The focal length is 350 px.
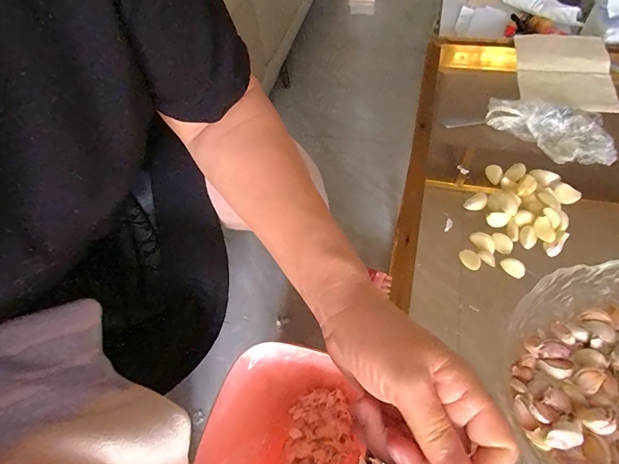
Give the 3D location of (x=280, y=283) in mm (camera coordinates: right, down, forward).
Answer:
(-67, 120, 823)

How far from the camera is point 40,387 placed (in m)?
0.309

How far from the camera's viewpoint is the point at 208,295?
0.457 metres

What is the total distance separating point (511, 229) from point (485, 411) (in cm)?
22.7

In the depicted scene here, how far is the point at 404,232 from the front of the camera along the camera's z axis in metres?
0.387

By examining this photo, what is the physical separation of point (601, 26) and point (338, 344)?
0.699 m

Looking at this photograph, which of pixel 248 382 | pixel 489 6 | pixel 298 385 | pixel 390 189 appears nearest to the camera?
pixel 248 382

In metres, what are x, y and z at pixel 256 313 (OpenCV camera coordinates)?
(-0.115, 0.181, 0.782)

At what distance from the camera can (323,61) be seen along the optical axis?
1.305m

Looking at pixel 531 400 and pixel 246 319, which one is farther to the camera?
pixel 246 319

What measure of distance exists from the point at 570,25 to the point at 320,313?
0.711 meters

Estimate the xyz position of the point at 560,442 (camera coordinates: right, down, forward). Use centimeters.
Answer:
(18.4, 15.5, 24.2)

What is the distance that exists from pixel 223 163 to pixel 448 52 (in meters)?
0.485

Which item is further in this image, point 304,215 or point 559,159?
point 559,159

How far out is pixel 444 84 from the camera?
702 mm

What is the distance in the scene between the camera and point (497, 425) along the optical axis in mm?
184

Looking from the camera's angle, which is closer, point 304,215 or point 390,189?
point 304,215

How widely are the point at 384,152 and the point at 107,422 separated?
2.939 feet

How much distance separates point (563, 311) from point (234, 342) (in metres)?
0.629

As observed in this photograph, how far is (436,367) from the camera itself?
0.622 feet

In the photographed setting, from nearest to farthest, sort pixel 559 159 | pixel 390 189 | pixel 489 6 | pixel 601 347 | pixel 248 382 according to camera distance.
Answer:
pixel 601 347, pixel 559 159, pixel 248 382, pixel 489 6, pixel 390 189

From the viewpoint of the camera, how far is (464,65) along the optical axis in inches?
23.26

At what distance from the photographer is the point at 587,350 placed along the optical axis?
276mm
